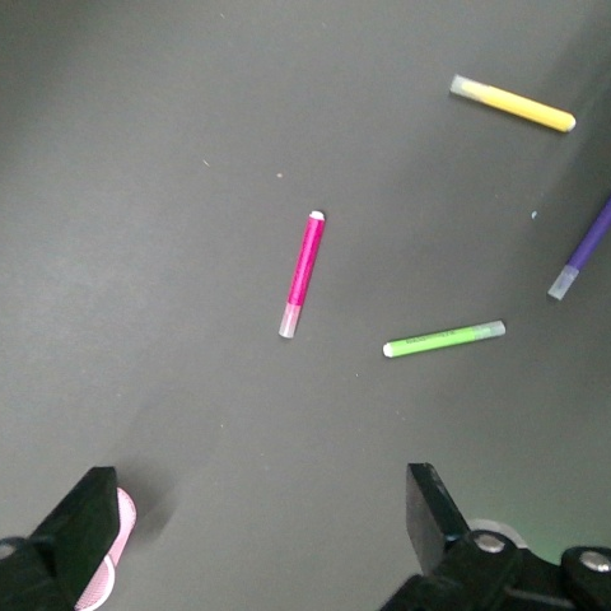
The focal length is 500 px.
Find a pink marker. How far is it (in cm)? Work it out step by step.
Position in the image: (315, 225)
Opposite edges: (285, 336), (319, 212)
Size in the image = sqrt((319 - 285)^2 + (336 - 212)^2) = 129 px
True size ≈ 13.4 cm
Depth = focal length * true size / size in the image = 500 * 13.4 / 129 = 51.9 cm
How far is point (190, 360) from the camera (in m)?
0.530
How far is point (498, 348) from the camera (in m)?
0.551
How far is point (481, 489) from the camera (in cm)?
58.3
